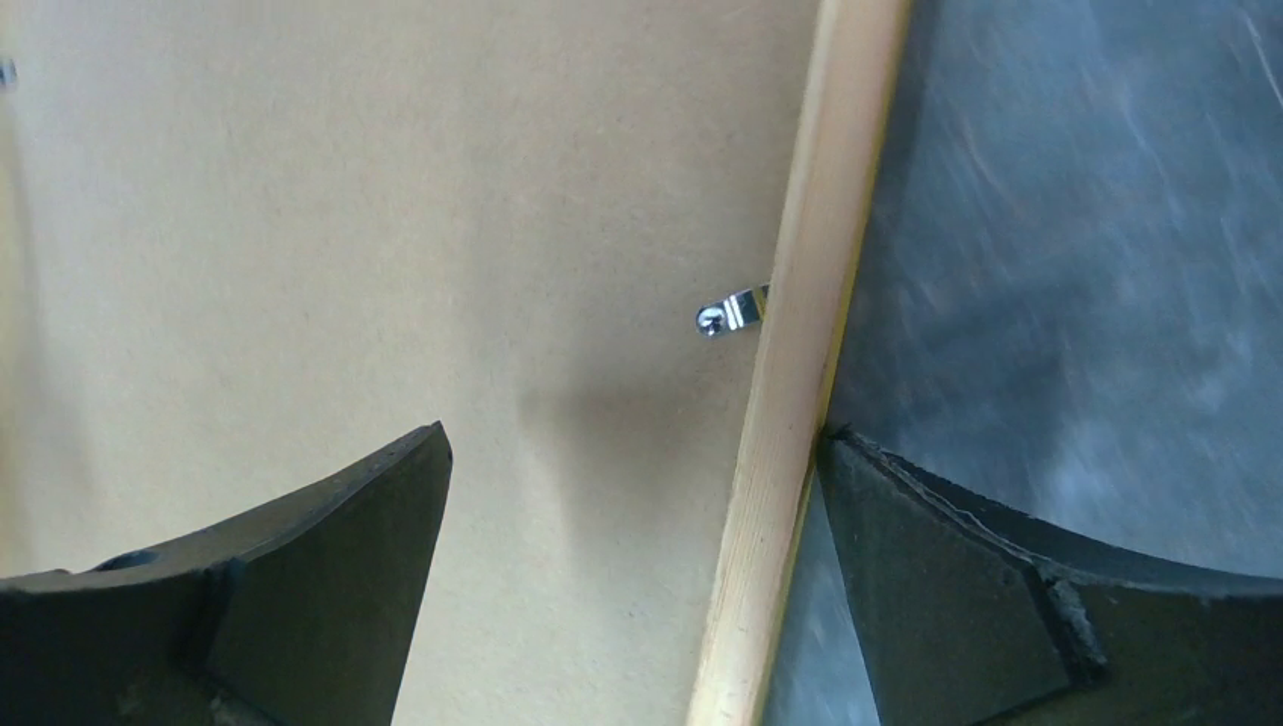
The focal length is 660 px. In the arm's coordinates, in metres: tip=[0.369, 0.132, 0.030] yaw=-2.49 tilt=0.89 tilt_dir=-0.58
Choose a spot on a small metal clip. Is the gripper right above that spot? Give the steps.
Small metal clip: at (733, 313)
Spot straight below the gripper: (655, 428)
Error right in the picture: about 0.020 m
Error up in the picture: about 0.028 m
Picture right, in the arm's axes = (cos(yaw), sin(yaw)) = (cos(-2.49), sin(-2.49)) = (-0.795, -0.606)
Picture up, in the arm's axes = (-sin(yaw), cos(yaw)) = (0.606, -0.795)
Move = error right * picture right + error up * picture up = 0.020 * (-0.795, -0.606) + 0.028 * (0.606, -0.795) = (0.001, -0.034) m
Target = tip + move = (0.369, 0.132) + (0.001, -0.034) = (0.370, 0.098) m
Length of the move = sqrt(0.001^2 + (-0.034)^2) = 0.034 m
Lined up (within 0.02 m)? 0.034 >= 0.02, so no
